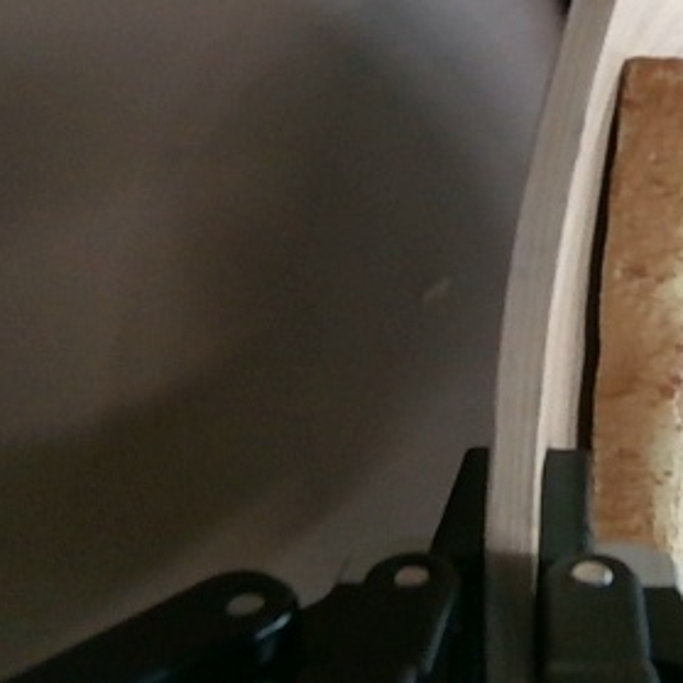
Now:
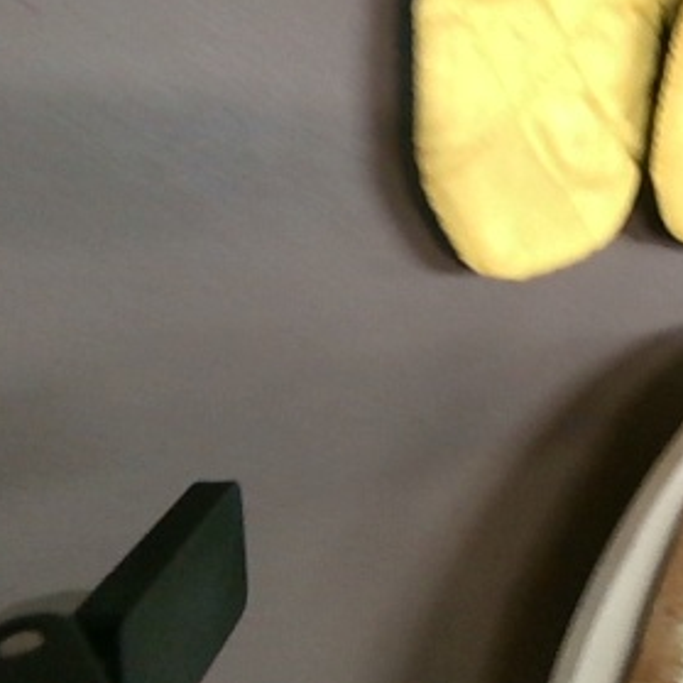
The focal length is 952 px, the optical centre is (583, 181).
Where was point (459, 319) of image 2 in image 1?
hidden
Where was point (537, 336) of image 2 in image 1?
hidden
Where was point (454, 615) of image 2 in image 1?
hidden
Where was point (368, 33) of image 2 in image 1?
out of view
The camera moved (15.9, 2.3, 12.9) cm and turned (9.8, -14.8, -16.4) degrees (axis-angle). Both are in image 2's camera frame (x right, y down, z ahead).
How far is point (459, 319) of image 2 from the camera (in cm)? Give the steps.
In image 1: hidden, so can't triangulate
Depth ≈ 28.3 cm
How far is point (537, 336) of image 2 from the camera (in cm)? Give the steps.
In image 1: hidden, so can't triangulate
Depth ≈ 30.7 cm
